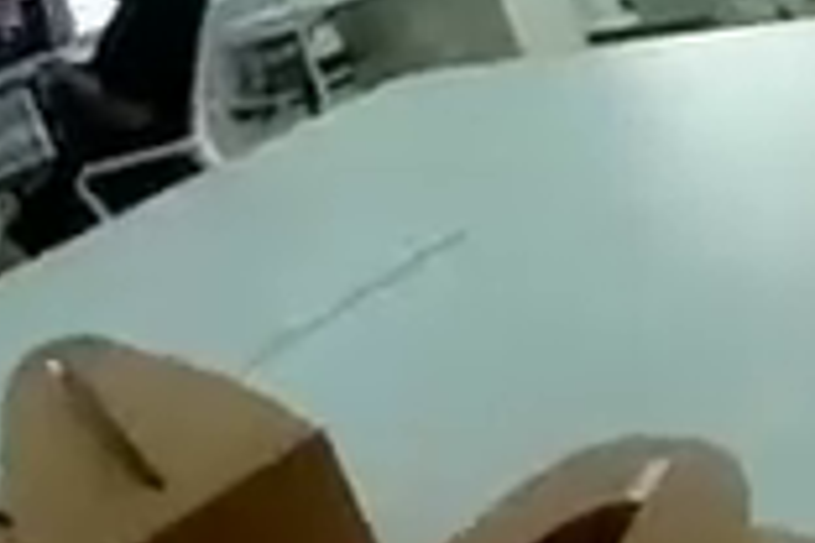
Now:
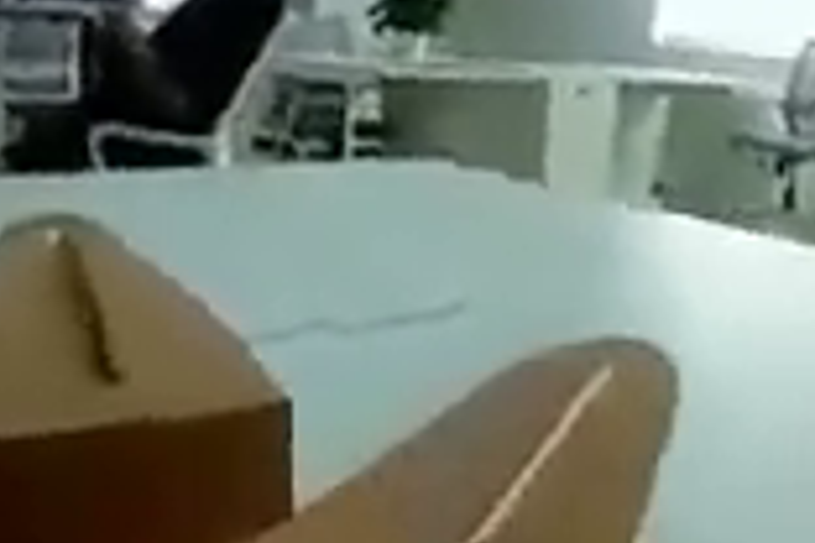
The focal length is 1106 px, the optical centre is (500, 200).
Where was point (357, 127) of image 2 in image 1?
[322, 65]
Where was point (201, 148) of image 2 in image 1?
[185, 152]
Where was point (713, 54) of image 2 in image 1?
out of view
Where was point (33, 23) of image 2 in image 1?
out of view
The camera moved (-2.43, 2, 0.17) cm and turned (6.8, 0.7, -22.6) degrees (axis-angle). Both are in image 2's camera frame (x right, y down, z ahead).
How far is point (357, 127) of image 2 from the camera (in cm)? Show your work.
In image 1: (322, 65)
Lens distortion: small
Corrected for the turn = (322, 65) rotated by (-6.8, -0.7, 22.6) degrees = (350, 133)
Disparity in x = 350 − 357 = -7 px, too small to triangulate
Depth ≈ 461.9 cm
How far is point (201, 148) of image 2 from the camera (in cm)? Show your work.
In image 1: (185, 152)
Lens distortion: too large to triangulate
Depth ≈ 239.1 cm
